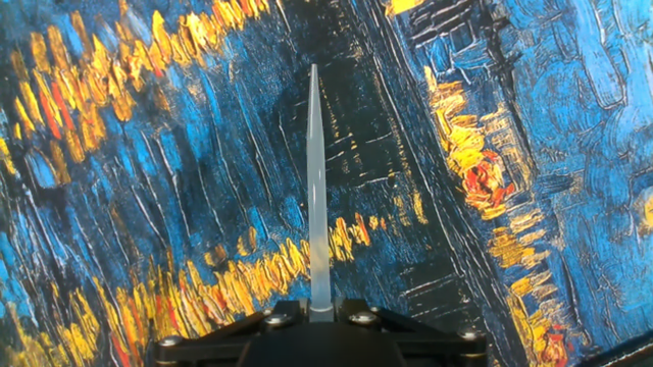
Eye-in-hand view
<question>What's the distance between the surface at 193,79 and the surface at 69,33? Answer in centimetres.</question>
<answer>Around 7 centimetres.</answer>
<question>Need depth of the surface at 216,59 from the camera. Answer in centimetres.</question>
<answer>It's about 25 centimetres away.</answer>
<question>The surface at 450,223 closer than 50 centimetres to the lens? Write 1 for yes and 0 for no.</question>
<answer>1</answer>
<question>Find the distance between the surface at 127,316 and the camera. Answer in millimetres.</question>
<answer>The surface at 127,316 sits about 276 millimetres away.</answer>
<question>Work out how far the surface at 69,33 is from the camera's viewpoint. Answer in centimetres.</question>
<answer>The camera is 25 centimetres from the surface at 69,33.</answer>
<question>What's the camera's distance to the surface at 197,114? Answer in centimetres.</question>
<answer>26 centimetres or so.</answer>
